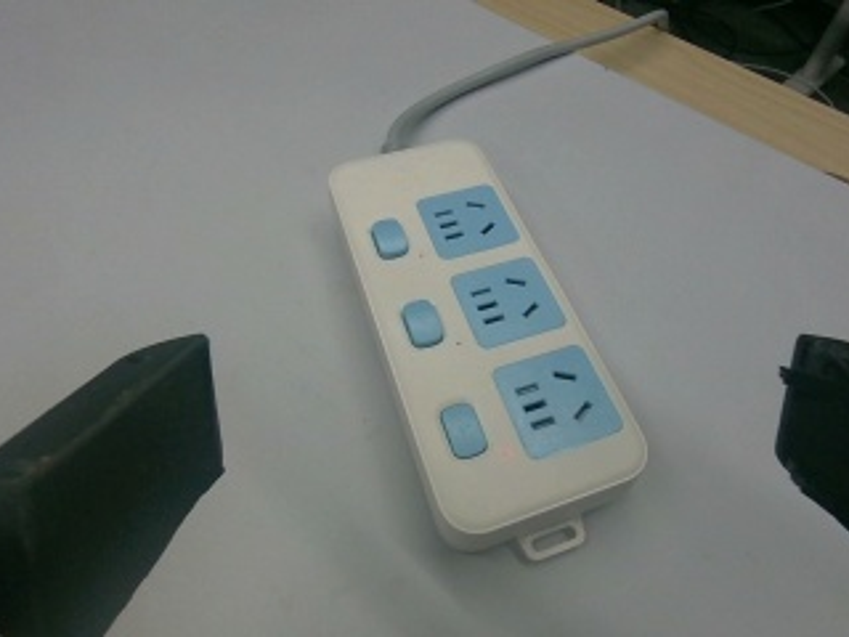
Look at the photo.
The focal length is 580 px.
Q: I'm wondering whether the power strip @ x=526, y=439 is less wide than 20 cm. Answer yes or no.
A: yes
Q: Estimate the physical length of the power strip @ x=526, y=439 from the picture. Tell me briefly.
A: At full length, the power strip @ x=526, y=439 measures close to 17.2 cm.
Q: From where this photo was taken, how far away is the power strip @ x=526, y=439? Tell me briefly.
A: The power strip @ x=526, y=439 lies at roughly 18.3 cm from the camera.
